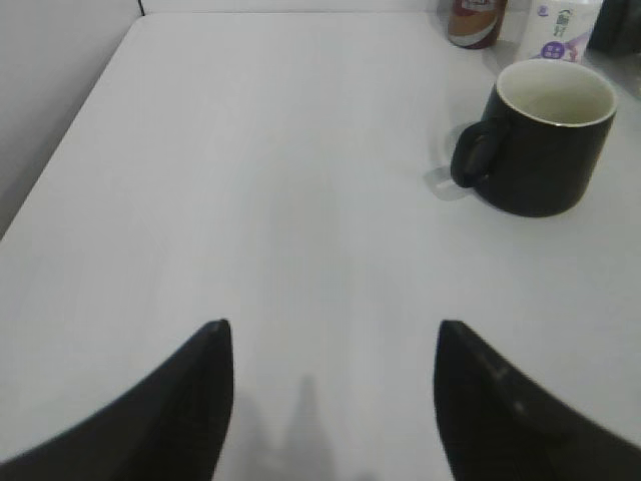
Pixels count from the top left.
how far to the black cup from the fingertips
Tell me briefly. Distance from the fingertips to the black cup: 27.5 cm.
